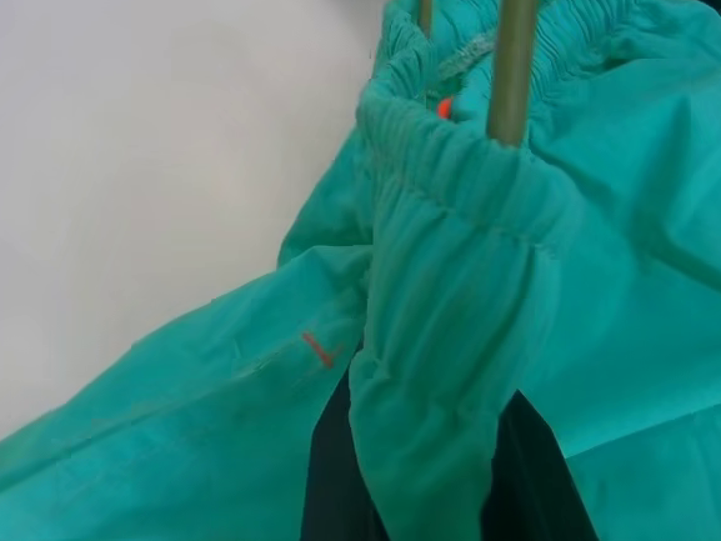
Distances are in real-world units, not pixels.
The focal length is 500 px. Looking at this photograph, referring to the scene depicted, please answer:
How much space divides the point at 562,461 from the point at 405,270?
31mm

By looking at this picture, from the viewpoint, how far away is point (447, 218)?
6.0 cm

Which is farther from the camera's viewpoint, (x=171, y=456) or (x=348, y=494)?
(x=171, y=456)

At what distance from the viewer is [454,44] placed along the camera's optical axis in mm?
123

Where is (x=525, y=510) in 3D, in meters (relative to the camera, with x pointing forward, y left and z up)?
(0.057, -0.019, -0.028)

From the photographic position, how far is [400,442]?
0.060m

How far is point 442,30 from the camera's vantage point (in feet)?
0.403

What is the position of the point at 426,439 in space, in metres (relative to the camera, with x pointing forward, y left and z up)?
(0.060, -0.008, -0.021)

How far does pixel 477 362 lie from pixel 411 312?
1.0cm

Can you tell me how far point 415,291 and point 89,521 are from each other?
0.114 metres

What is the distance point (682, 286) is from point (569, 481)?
3.10 inches

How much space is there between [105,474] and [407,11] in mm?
137

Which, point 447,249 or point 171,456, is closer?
point 447,249

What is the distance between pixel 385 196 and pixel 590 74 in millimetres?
93

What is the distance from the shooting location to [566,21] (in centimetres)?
12.8

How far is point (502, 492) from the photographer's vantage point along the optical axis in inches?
2.32

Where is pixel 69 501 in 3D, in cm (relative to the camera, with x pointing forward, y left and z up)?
(12.3, 7.4, -5.9)

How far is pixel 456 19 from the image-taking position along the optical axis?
0.123m

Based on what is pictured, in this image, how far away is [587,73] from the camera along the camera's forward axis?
0.430ft

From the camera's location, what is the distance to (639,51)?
133mm
